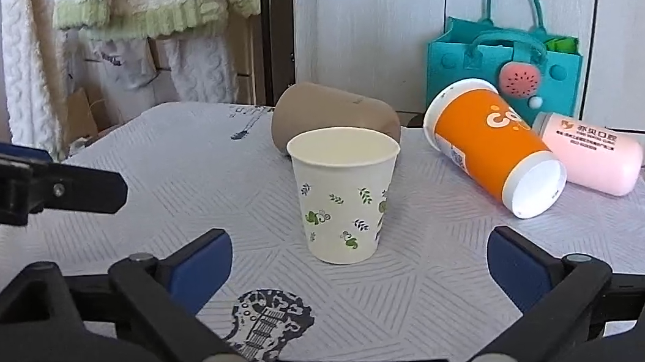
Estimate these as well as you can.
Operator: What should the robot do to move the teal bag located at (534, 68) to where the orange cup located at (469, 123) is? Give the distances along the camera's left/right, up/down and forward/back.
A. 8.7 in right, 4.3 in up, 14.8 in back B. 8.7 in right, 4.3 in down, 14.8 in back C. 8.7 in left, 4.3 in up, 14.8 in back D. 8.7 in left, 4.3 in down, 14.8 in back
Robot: D.
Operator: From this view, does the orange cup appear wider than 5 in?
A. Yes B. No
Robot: B.
